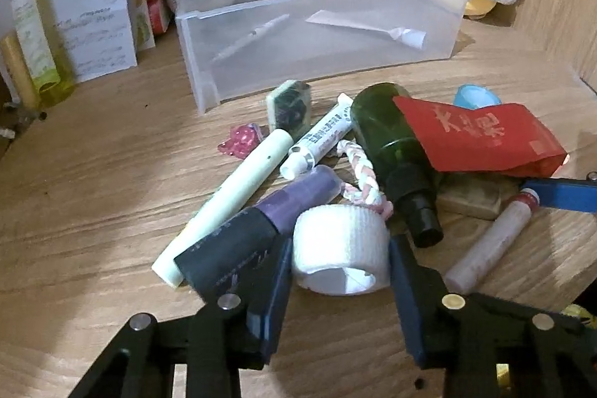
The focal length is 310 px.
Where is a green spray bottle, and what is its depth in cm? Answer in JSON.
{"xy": [392, 149], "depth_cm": 14.0}
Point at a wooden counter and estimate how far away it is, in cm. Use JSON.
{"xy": [94, 185], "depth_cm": 15.7}
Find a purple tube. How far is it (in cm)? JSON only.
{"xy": [263, 227], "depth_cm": 12.3}
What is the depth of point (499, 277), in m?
0.135
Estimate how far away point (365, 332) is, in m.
0.117
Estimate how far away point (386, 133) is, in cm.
14.6
